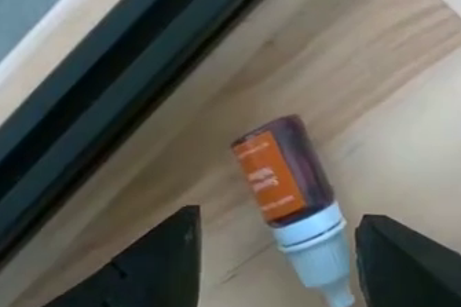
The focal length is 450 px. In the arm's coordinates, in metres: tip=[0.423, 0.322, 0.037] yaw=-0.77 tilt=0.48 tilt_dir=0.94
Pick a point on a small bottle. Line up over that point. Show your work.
Small bottle: pixel (291, 204)
Where the gripper would land: (284, 227)
Gap right in the picture ≈ 0.002 m
Gap up in the picture ≈ 0.006 m
Picture right, in the arm's axes = (cos(yaw), sin(yaw)) = (cos(-0.77), sin(-0.77)) = (0.718, -0.696)
Picture up, in the arm's axes = (-sin(yaw), cos(yaw)) = (0.696, 0.718)
Move = gap right × picture right + gap up × picture up = 0.002 × (0.718, -0.696) + 0.006 × (0.696, 0.718) = (0.006, 0.003) m
Target = tip + move = (0.423, 0.322) + (0.006, 0.003) = (0.429, 0.325) m
Length of the move = √(0.006² + 0.003²) = 0.007 m
Lined up already (within 0.02 m)? 0.007 < 0.02, so yes
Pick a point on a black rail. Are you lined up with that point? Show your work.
Black rail: pixel (116, 62)
Where the gripper would land: (284, 227)
Gap right in the picture ≈ -0.040 m
Gap up in the picture ≈ 0.040 m
Picture right, in the arm's axes = (cos(yaw), sin(yaw)) = (cos(-0.77), sin(-0.77)) = (0.718, -0.696)
Picture up, in the arm's axes = (-sin(yaw), cos(yaw)) = (0.696, 0.718)
Move = gap right × picture right + gap up × picture up = -0.040 × (0.718, -0.696) + 0.040 × (0.696, 0.718) = (-0.001, 0.057) m
Target = tip + move = (0.423, 0.322) + (-0.001, 0.057) = (0.422, 0.379) m
Length of the move = √((-0.001)² + 0.057²) = 0.057 m
Lined up (within 0.02 m)? 0.057 ≥ 0.02, so no
